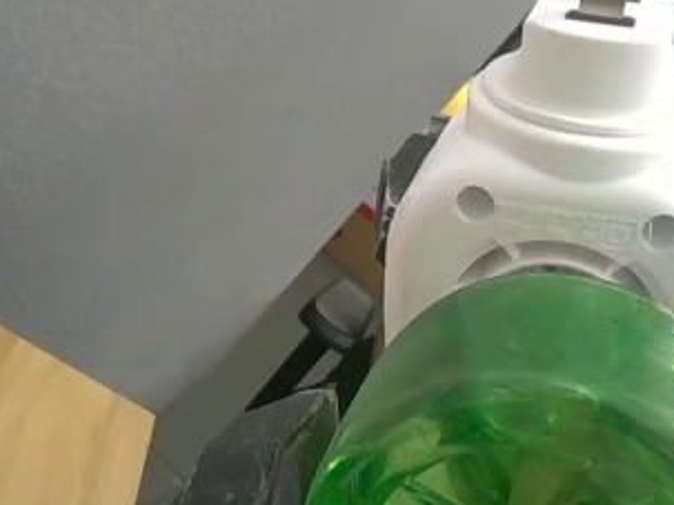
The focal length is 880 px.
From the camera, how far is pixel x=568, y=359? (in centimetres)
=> 8.0 cm
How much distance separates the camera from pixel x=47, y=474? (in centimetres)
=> 50.0 cm
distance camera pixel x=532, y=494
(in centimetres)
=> 8.0 cm
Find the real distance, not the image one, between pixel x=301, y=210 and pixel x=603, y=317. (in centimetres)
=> 76.2 cm
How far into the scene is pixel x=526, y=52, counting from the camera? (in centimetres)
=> 12.1 cm
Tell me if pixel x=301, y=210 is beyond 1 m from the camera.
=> no
